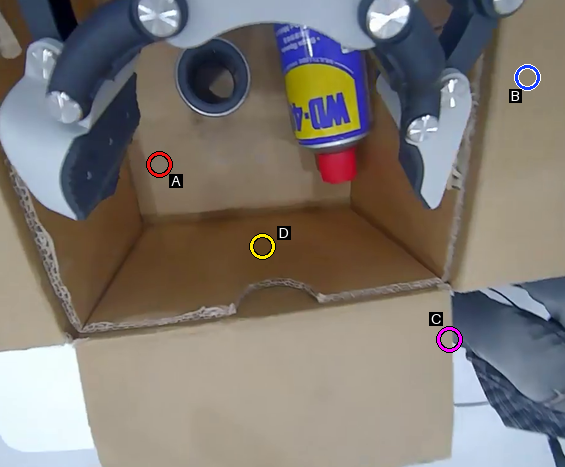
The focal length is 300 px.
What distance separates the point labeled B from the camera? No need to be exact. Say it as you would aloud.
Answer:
Six inches.
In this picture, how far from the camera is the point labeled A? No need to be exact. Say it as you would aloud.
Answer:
Eleven inches.
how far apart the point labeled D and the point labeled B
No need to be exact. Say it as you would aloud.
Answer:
Seven inches.
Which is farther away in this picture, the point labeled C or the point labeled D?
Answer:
The point labeled D.
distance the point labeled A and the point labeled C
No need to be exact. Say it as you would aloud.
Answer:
Ten inches.
